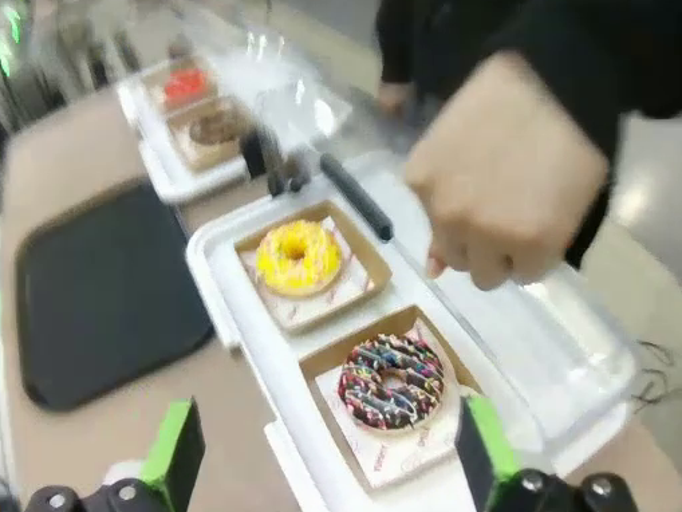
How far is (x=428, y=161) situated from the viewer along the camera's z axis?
23.7 centimetres

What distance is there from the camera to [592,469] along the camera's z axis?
0.365 m

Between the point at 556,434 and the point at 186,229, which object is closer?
the point at 556,434

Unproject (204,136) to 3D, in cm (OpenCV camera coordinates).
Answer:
(-20.8, -18.5, 70.6)

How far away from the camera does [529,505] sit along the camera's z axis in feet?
0.275

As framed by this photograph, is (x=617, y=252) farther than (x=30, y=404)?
Yes

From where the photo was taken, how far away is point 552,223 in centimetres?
21.0

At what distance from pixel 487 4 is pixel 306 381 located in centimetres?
46.4

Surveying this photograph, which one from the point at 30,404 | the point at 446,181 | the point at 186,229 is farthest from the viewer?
the point at 186,229

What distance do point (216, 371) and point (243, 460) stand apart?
10.1cm

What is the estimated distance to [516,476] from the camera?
93 millimetres

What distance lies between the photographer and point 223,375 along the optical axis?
1.538ft

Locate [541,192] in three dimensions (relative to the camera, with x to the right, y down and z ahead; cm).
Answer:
(9.3, -2.9, 21.0)

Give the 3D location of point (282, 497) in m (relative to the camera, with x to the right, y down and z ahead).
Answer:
(-0.049, 0.212, 0.385)

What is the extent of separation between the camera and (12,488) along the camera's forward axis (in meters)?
0.538

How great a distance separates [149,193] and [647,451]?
2.317 ft

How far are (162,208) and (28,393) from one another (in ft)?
1.023

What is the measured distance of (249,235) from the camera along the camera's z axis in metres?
0.585

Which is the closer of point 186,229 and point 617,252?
point 186,229

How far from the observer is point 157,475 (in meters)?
0.099

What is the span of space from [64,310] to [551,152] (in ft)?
1.896

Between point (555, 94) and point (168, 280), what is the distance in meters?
0.483

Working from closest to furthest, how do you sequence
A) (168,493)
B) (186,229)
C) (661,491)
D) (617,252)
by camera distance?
1. (168,493)
2. (661,491)
3. (186,229)
4. (617,252)
